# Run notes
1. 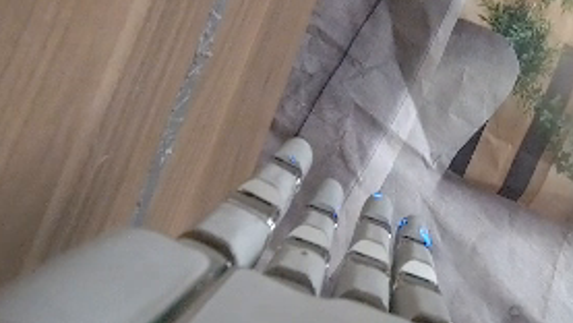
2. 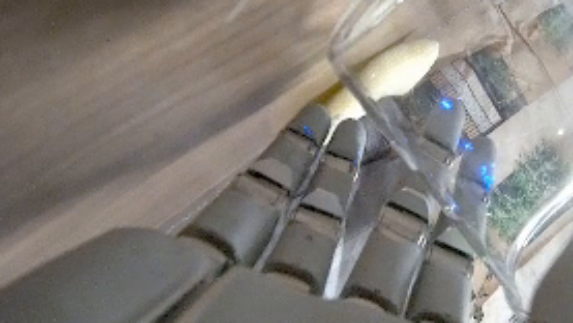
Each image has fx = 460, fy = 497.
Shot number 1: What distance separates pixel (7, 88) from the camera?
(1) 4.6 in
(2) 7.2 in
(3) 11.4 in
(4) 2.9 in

2

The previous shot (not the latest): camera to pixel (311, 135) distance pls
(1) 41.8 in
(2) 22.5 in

2

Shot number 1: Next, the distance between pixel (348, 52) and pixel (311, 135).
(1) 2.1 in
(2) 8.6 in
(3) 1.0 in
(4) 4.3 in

4

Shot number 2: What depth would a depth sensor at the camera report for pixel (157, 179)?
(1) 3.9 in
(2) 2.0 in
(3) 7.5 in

3

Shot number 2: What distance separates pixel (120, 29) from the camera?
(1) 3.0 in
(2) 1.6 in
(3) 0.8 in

1

